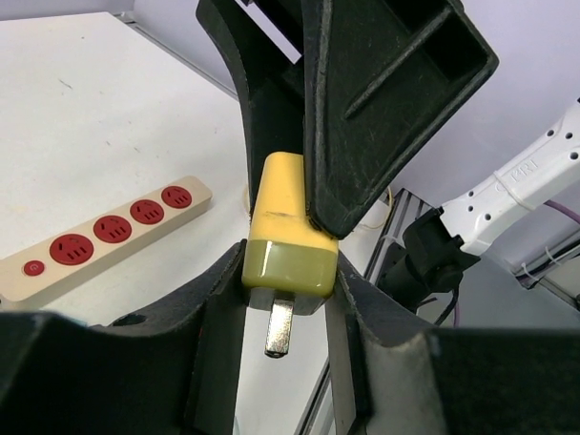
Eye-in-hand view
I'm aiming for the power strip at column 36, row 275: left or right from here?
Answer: My answer: left.
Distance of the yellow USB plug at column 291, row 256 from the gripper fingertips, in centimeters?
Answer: About 4.3 cm straight-line.
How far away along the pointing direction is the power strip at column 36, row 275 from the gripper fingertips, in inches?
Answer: Looks like 3.1 in.
